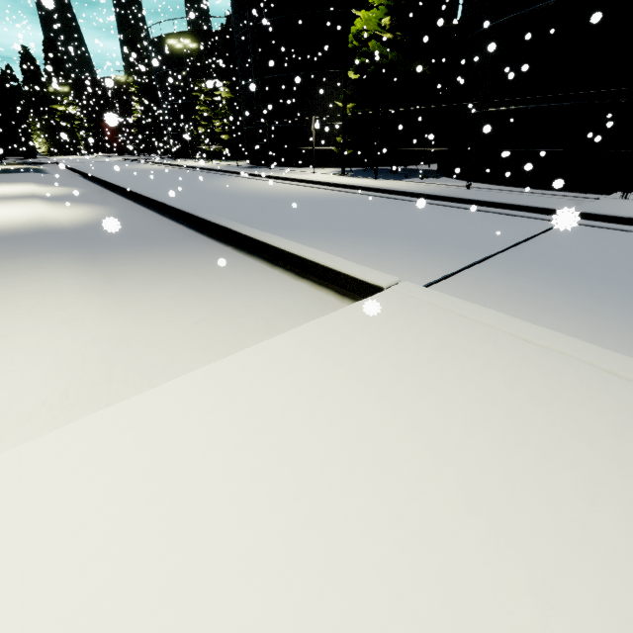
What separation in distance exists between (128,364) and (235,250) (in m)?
4.35

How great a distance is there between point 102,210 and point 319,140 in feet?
56.8

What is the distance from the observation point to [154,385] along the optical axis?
3.18 meters

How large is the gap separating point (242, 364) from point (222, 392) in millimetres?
351

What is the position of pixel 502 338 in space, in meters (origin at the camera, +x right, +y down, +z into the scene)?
(1.80, 0.22, 3.06)

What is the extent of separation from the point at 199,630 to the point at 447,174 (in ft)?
66.5

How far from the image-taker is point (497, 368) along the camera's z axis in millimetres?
2666

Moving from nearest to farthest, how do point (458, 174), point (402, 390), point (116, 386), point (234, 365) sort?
point (402, 390), point (234, 365), point (116, 386), point (458, 174)

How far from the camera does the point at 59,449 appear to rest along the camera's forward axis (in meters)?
2.02

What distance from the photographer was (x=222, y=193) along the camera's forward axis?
46.1 feet

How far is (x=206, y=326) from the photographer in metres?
4.22

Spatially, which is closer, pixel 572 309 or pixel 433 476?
pixel 433 476

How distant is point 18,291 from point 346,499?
218 inches

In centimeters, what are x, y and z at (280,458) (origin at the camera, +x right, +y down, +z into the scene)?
(-22, 87, 194)

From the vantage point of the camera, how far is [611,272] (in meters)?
5.25

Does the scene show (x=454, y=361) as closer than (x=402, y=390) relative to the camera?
No

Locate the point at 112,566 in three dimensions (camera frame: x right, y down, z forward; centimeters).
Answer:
(-94, 115, 146)

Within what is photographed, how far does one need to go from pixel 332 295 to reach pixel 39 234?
26.0 feet

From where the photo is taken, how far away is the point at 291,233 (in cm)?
773

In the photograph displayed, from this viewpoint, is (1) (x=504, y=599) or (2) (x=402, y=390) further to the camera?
(2) (x=402, y=390)

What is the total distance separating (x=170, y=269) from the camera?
6199mm

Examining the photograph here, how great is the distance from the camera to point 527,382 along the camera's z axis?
2.51 metres

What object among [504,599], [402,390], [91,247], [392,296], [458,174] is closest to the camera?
[504,599]
